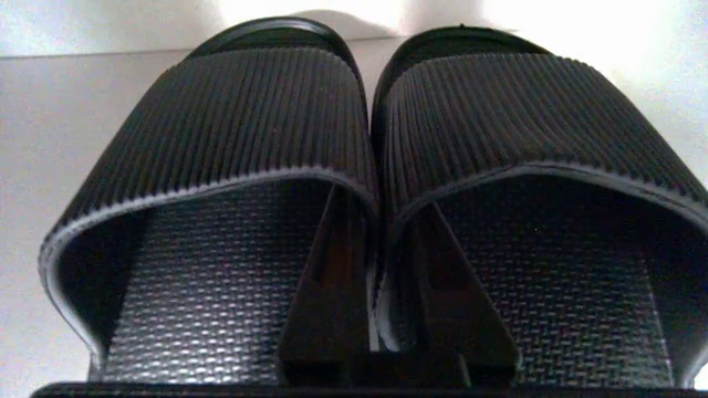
How far does pixel [595, 257] lie from the point of view of this shot?
A: 15.6 inches B: 7.5 inches C: 68.4 inches D: 32.7 inches
Answer: B
